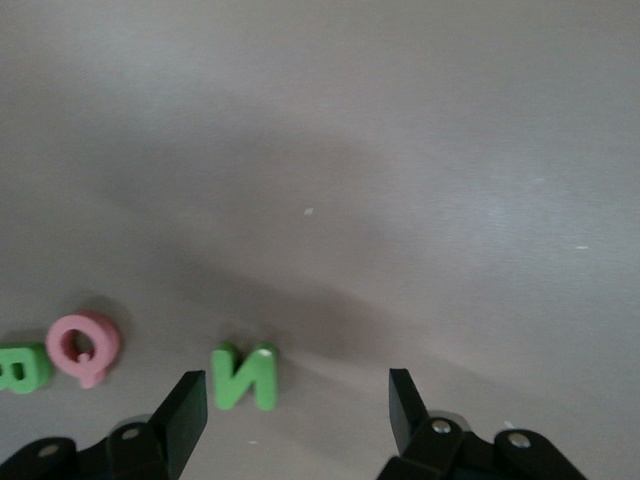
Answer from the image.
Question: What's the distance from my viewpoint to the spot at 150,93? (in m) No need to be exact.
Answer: I'd say 0.18 metres.

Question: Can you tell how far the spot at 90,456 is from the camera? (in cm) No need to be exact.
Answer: It's about 11 centimetres away.

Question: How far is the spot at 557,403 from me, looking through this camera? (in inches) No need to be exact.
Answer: 7 inches.

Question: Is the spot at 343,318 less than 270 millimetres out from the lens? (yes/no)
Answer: yes

